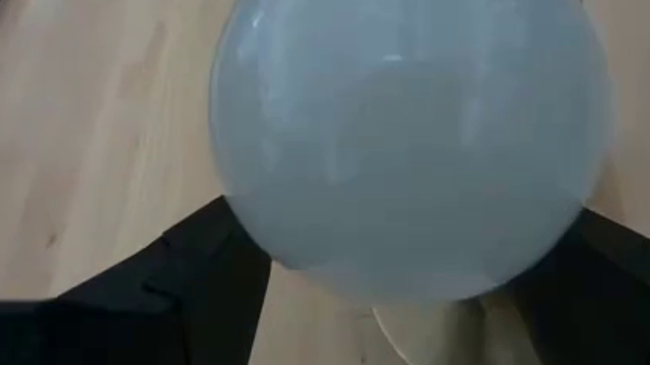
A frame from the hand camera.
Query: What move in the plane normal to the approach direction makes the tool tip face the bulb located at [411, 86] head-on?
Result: right 0.0 cm / up 3.5 cm
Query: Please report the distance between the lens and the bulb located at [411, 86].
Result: approximately 6.9 cm
